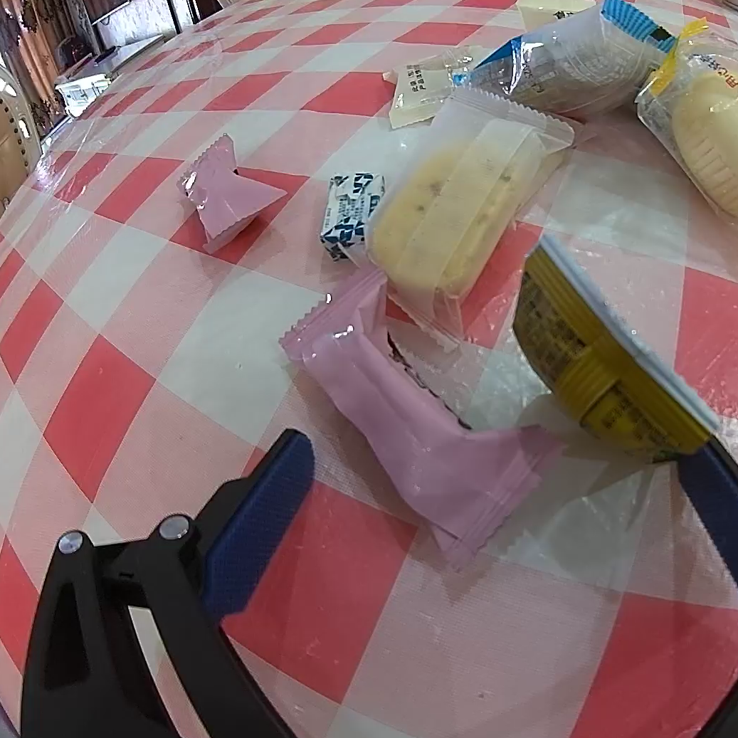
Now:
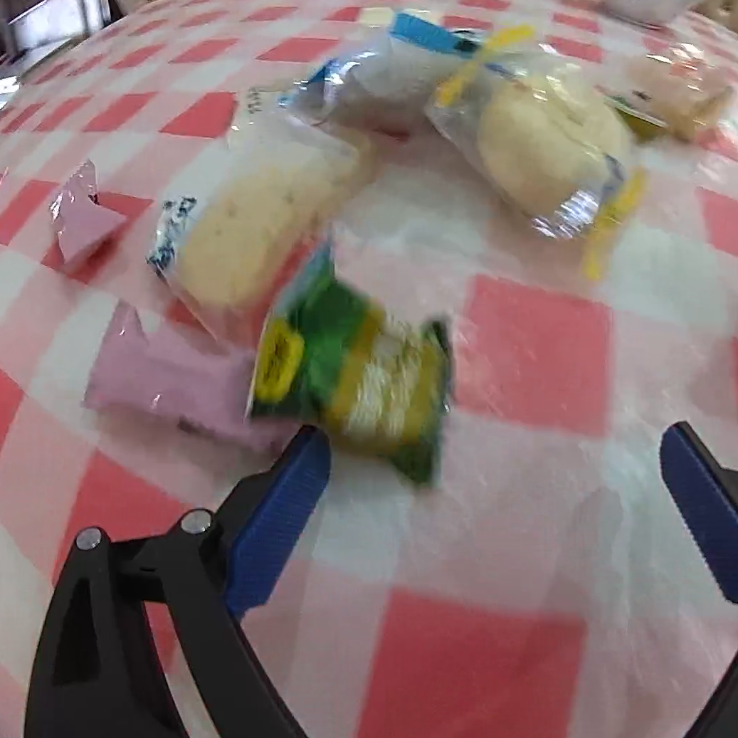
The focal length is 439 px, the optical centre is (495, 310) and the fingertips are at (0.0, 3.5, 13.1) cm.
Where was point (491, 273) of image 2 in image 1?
[699, 268]
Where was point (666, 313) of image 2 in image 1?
out of view
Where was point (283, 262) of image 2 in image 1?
[494, 247]
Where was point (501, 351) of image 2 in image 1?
[720, 349]
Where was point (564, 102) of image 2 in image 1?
out of view
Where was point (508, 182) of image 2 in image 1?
[710, 177]
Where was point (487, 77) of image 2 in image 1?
[687, 67]
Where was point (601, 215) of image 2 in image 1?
out of view
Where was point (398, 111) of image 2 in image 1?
[591, 95]
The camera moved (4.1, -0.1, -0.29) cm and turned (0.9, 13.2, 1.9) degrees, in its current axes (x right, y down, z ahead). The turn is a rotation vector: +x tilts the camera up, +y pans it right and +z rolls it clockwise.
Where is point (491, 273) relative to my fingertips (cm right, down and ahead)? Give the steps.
Match in image 1: (699, 268)
Lens distortion: too large to triangulate
Depth: about 16.8 cm
Right of the camera = (x - centre x) * depth / focal length = (491 - 495) * 16.8 / 439 = -0.2 cm
Down from the camera = (y - centre y) * depth / focal length = (273 - 310) * 16.8 / 439 = -1.4 cm
Offset = (right, down, depth) - fingertips = (-0.2, -1.4, 16.8) - (0.0, 3.5, 13.1) = (-0.2, -4.9, 3.7) cm
Between the fingers? no
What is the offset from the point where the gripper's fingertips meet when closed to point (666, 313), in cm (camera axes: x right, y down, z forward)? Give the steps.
Match in image 1: out of view, so can't triangulate
Depth: about 17.1 cm
Right of the camera: about 7.0 cm
Down from the camera: about 0.1 cm
Offset = (right, down, depth) - fingertips = (7.0, 0.1, 17.1) - (0.0, 3.5, 13.1) = (7.0, -3.4, 4.0) cm
Between the fingers? no
